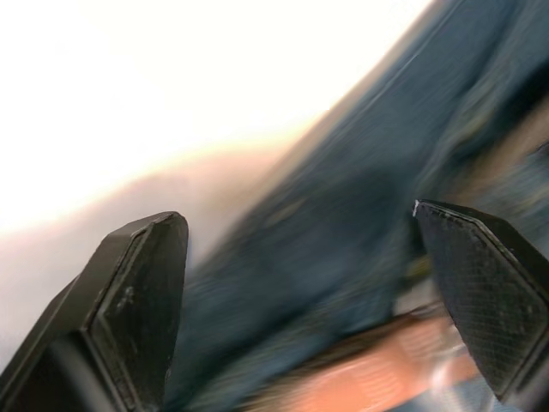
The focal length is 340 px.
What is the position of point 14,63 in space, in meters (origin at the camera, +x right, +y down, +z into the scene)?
(-0.068, -0.036, 0.087)

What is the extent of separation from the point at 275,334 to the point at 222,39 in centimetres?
8.8

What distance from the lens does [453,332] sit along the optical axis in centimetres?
9.9

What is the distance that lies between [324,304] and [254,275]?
0.025 metres

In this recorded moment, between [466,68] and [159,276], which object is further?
[466,68]

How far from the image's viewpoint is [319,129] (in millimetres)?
107

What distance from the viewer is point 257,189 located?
0.342ft

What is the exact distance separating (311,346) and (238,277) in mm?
30

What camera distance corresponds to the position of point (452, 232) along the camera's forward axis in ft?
0.269

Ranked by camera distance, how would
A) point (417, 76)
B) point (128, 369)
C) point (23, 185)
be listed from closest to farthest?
point (128, 369) < point (23, 185) < point (417, 76)

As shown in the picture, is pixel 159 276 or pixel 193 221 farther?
pixel 193 221

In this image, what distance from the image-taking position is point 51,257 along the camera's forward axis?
92 mm

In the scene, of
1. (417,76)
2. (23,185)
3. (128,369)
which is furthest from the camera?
(417,76)

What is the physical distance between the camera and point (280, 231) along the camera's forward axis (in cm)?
10.4

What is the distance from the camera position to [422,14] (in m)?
0.112

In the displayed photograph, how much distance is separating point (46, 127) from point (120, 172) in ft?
0.072

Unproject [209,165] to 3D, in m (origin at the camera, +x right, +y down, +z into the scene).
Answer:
(-0.019, -0.011, 0.100)

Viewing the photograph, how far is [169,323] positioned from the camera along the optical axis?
0.080 m

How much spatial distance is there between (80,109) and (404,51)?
101 mm

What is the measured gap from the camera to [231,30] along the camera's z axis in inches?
3.89

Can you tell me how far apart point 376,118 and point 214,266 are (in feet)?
0.225

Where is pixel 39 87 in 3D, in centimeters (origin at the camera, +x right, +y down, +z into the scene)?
(-6.3, -3.0, 8.9)

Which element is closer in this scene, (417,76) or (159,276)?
(159,276)
